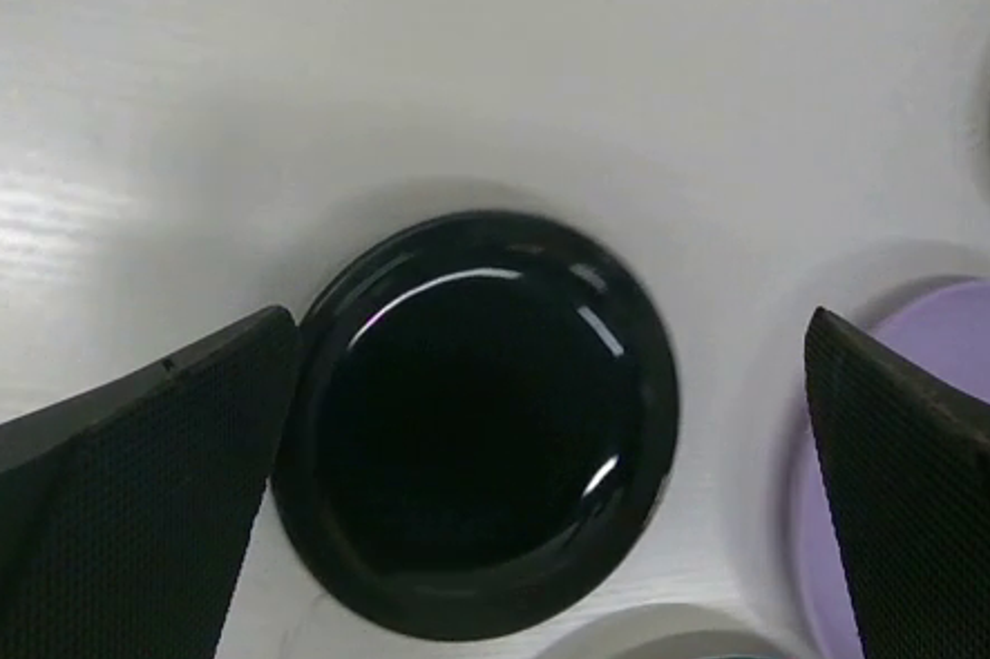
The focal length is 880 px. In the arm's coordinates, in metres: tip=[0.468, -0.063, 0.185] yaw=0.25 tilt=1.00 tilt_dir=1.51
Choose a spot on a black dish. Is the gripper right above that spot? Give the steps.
Black dish: pixel (479, 441)
Spot straight below the gripper: (368, 296)
Offset right in the image: about 0.040 m
Offset up in the image: about -0.052 m
Image right, in the arm's axes = (cos(yaw), sin(yaw)) = (cos(0.25), sin(0.25)) = (0.969, 0.247)
Image up, in the arm's axes = (-sin(yaw), cos(yaw)) = (-0.247, 0.969)
Move = offset right * image right + offset up * image up = 0.040 * (0.969, 0.247) + (-0.052) * (-0.247, 0.969) = (0.052, -0.041) m
New position = tip + move = (0.468, -0.063) + (0.052, -0.041) = (0.520, -0.104) m
Distance to move = sqrt(0.052^2 + (-0.041)^2) = 0.066 m
Lined up (within 0.02 m)? 0.066 >= 0.02, so no
